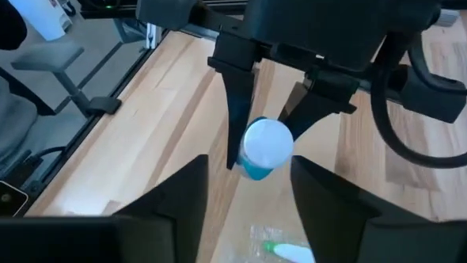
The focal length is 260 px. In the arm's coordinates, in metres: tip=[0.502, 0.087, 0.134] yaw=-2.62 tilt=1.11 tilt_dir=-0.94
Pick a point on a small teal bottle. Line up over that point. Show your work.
Small teal bottle: pixel (267, 146)
Going straight down, the gripper lands at: (253, 174)
Error right in the image ≈ 0.008 m
Error up in the image ≈ 0.010 m
Image right, in the arm's axes = (cos(yaw), sin(yaw)) = (cos(-2.62), sin(-2.62)) = (-0.867, -0.498)
Image up, in the arm's axes = (-sin(yaw), cos(yaw)) = (0.498, -0.867)
Move = error right × image right + error up × image up = 0.008 × (-0.867, -0.498) + 0.010 × (0.498, -0.867) = (-0.002, -0.013) m
Goal = tip + move = (0.502, 0.087) + (-0.002, -0.013) = (0.500, 0.074) m
Length of the move = √((-0.002)² + (-0.013)²) = 0.013 m
Lined up before the move (within 0.02 m)? 0.013 < 0.02, so yes
